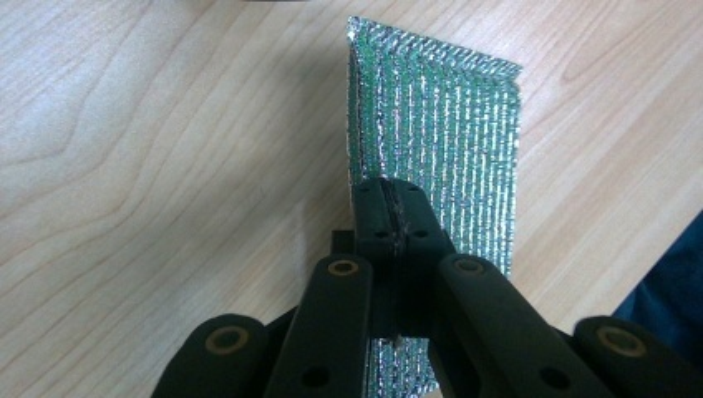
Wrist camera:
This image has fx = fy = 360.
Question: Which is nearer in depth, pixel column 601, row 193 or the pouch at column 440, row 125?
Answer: the pouch at column 440, row 125

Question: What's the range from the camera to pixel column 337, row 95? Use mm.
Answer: approx. 140 mm

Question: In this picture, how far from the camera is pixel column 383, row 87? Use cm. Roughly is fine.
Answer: approx. 12 cm

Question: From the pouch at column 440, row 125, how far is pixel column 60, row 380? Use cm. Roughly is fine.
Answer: approx. 17 cm

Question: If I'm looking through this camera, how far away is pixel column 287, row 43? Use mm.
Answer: approx. 132 mm

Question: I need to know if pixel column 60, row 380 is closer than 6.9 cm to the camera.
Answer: no

